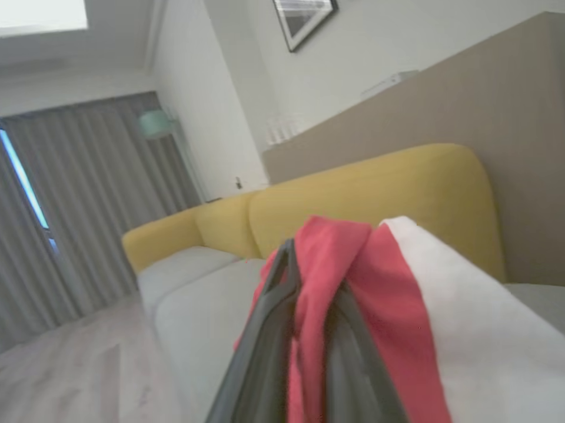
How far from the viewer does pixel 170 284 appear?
1.584m

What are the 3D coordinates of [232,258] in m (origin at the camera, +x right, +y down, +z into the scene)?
(-0.292, 0.280, 1.708)

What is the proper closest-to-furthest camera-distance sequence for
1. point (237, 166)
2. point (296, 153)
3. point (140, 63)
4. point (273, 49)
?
1. point (296, 153)
2. point (273, 49)
3. point (237, 166)
4. point (140, 63)

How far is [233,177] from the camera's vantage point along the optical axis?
241.7 cm

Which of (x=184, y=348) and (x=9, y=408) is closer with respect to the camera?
(x=184, y=348)

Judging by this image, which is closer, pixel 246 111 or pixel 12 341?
pixel 246 111

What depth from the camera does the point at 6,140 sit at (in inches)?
111.19

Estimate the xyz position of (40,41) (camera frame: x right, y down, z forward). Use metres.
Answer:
(-2.054, -1.449, 2.532)

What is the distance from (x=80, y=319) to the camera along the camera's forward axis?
286.6 cm

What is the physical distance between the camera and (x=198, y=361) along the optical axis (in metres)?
0.731

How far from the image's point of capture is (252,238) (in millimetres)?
1673

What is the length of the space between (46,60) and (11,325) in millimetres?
2532

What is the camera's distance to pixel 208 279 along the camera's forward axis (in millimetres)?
1373

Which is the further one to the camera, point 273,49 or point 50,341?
point 50,341

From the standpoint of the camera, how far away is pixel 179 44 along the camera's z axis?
239.1 cm

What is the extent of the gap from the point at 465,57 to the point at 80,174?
3.479 m

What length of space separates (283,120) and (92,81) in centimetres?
243.4

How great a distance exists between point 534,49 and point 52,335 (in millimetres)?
3677

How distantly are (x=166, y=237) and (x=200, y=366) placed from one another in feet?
6.767

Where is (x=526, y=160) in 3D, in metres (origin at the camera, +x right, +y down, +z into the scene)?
(0.634, -0.134, 0.695)

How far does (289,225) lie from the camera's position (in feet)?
4.032

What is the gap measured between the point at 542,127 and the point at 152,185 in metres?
3.473

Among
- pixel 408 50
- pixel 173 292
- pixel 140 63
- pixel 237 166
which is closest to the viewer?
pixel 408 50
